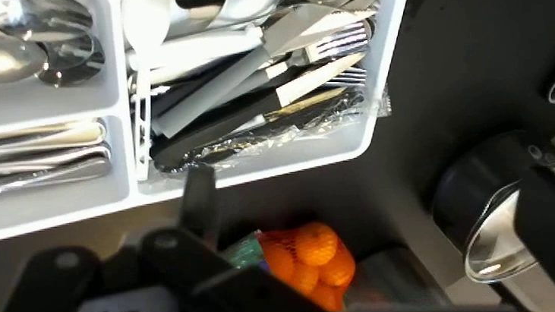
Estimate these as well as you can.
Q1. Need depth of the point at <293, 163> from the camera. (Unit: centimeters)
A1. approximately 50.3 cm

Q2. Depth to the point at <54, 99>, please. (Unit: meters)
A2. approximately 0.388 m

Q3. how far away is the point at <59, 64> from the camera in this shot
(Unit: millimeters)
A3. approximately 379 mm

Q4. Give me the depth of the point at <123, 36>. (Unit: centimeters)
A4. approximately 39.3 cm

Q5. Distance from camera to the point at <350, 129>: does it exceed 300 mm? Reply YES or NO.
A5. YES

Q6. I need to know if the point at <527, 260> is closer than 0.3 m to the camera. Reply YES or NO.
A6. NO

